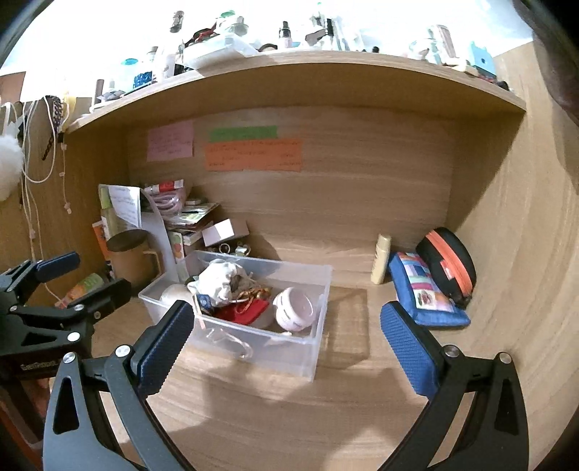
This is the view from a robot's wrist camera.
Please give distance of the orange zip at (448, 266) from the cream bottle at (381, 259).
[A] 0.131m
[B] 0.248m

A

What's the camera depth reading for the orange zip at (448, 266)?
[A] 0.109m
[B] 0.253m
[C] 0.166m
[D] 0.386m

B

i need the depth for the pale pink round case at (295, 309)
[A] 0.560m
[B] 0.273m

B

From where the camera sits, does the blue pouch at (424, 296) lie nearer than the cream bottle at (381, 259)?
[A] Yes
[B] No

A

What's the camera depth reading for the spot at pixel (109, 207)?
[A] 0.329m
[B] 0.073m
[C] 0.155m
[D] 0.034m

A

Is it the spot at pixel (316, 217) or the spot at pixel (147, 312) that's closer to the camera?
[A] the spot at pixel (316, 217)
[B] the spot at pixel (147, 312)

B

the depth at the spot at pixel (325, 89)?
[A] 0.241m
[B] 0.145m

A

